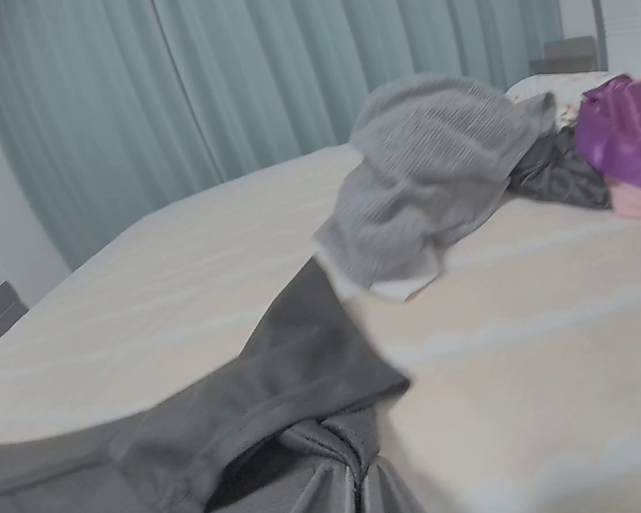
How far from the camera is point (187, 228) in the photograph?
60.9 centimetres

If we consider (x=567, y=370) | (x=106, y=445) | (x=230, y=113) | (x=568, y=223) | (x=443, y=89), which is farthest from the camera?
(x=230, y=113)

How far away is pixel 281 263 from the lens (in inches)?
11.16

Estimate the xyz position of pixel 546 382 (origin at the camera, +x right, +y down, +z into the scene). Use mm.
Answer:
(96, 51, 97)

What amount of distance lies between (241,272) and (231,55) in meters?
1.337

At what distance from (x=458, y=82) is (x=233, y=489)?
1.111 ft

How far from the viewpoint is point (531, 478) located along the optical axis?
69 mm

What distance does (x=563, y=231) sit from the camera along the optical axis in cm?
18.7

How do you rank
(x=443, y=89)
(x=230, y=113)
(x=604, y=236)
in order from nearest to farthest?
(x=604, y=236) → (x=443, y=89) → (x=230, y=113)

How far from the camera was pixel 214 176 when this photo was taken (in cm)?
150.3

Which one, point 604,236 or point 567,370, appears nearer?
point 567,370

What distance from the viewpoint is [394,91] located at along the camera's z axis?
262mm

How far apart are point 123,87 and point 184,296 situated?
1631 mm

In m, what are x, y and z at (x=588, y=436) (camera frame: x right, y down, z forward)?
(0.099, 0.063, 0.071)

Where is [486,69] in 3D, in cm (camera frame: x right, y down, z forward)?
(70.1, -85.5, 111.1)

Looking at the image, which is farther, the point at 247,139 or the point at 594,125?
the point at 247,139

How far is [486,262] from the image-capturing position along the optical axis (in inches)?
7.31

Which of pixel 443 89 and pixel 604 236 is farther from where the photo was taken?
pixel 443 89

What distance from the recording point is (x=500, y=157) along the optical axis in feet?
0.775

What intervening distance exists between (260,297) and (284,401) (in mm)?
134

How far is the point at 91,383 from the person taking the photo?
0.710 ft

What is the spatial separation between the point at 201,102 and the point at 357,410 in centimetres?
157.1

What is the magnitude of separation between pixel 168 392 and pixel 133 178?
1771 mm
